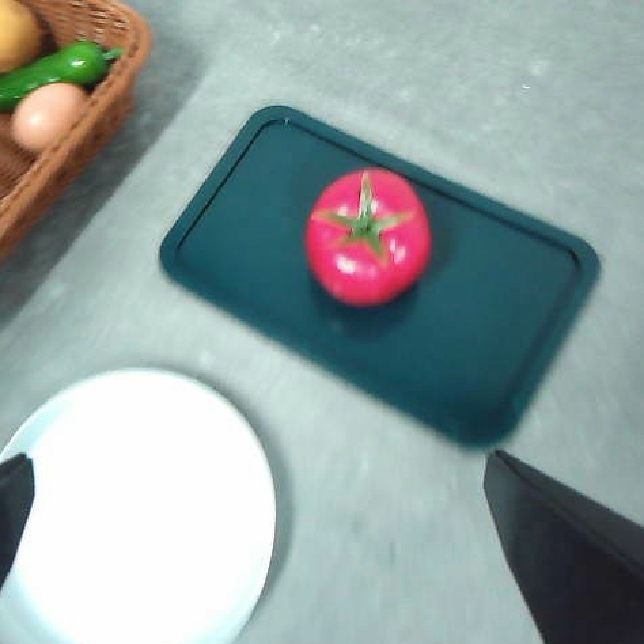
<question>If the image is split into two equal columns numbered 0 and 1 from the right, which holds the plate at [144, 553], column 1 or column 0? Format: JSON</question>
<answer>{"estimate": "column 1"}</answer>
<question>If the photo were mistakenly rotated 180 degrees and then flipped left-to-right, which side of centre would the plate at [144, 553] be on, left or right? Format: JSON</question>
<answer>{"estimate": "left"}</answer>
<question>Panning which way, right or left, would be a mistake if you want the tray at [458, 352] centred in the shot? Format: JSON</question>
<answer>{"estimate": "left"}</answer>
